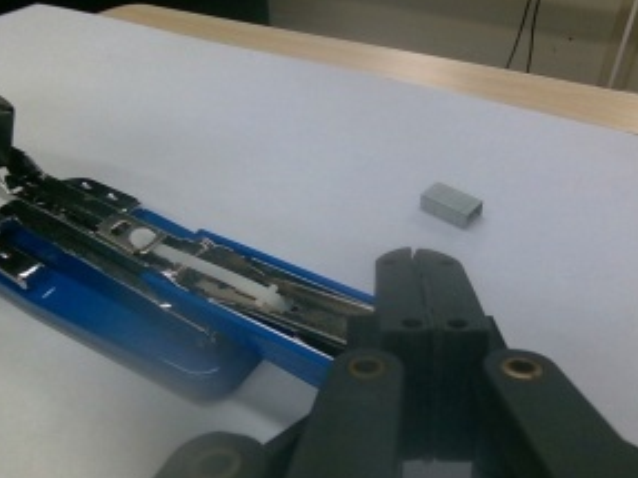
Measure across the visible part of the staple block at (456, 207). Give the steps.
Physical span: about 2.5 cm
Opposite edges: (425, 193), (477, 217)
Apparent span = sqrt((477 - 425)^2 + (217 - 193)^2) = 57 px
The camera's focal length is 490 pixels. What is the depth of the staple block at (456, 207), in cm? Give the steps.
Distance = focal length * physical span / apparent span = 490 * 2.5 / 57 = 21.5 cm
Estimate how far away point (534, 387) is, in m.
0.063
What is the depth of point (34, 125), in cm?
28.5
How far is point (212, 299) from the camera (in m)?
0.136
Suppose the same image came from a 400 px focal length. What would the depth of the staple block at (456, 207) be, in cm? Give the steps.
Distance = focal length * physical span / apparent span = 400 * 2.5 / 57 = 17.5 cm
